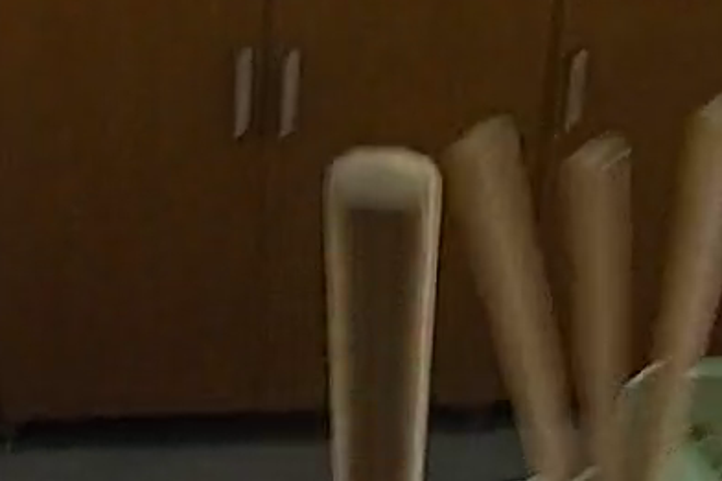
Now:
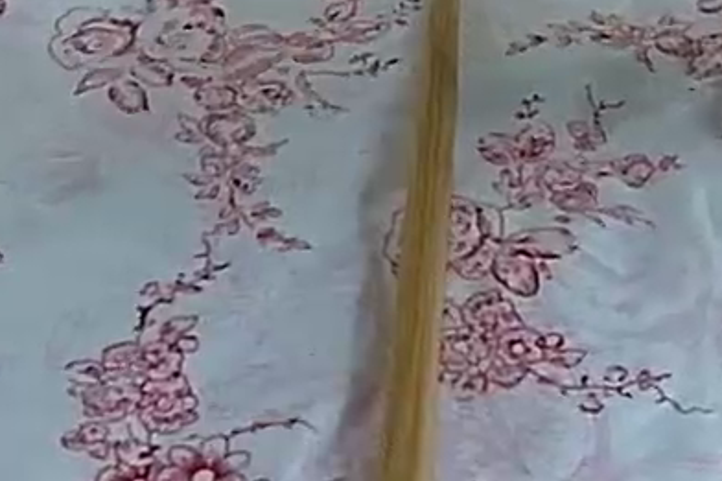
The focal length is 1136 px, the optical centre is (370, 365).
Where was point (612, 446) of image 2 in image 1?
out of view
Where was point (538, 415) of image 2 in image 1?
out of view
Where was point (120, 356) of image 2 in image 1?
out of view
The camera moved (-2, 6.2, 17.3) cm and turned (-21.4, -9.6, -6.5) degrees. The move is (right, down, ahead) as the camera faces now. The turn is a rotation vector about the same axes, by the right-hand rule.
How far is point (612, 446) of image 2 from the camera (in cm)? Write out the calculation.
Same point in image 1: out of view, so can't triangulate
Depth ≈ 14.9 cm
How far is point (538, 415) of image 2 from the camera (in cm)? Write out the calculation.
Same point in image 1: out of view, so can't triangulate
Depth ≈ 15.2 cm
